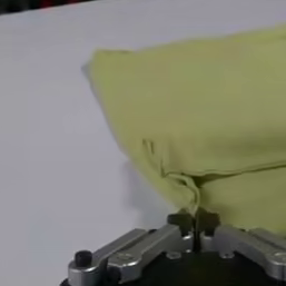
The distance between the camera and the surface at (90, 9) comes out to 52 centimetres.
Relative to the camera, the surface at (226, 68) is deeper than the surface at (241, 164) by 10 centimetres.
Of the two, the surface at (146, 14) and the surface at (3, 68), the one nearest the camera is the surface at (3, 68).
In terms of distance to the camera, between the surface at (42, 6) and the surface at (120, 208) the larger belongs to the surface at (42, 6).
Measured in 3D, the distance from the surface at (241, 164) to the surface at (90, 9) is 36 centimetres.
